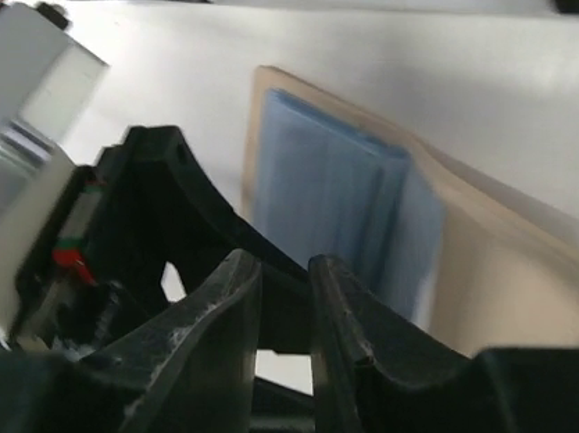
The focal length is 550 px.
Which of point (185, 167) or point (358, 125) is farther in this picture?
point (358, 125)

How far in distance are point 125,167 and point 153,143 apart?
0.013 meters

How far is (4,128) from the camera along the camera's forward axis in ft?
0.354

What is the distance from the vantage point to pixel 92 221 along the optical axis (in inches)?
5.92

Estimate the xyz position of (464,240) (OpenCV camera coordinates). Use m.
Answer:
(0.061, 0.008, 0.191)

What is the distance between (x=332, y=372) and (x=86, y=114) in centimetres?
34.0

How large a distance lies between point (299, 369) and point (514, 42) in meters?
0.199

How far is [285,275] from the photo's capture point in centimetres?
20.0

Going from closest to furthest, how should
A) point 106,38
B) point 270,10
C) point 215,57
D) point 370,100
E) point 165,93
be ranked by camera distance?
point 370,100 → point 270,10 → point 215,57 → point 165,93 → point 106,38

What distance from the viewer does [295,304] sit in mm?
204

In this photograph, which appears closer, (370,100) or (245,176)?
(370,100)

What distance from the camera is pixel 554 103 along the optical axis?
0.504ft

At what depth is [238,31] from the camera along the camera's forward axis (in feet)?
0.778

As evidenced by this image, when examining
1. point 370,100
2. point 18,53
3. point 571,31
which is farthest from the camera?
point 370,100

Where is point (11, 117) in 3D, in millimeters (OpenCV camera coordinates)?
(-56, -20, 108)

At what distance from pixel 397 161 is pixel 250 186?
0.095 meters

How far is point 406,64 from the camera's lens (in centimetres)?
18.4

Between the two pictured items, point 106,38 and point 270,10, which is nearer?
point 270,10

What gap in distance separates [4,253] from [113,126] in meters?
0.234

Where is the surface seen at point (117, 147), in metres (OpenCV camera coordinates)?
(-0.056, -0.023, 0.177)

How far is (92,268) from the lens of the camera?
14.7 centimetres

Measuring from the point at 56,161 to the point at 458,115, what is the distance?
125 millimetres

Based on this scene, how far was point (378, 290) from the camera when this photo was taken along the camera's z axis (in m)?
0.219
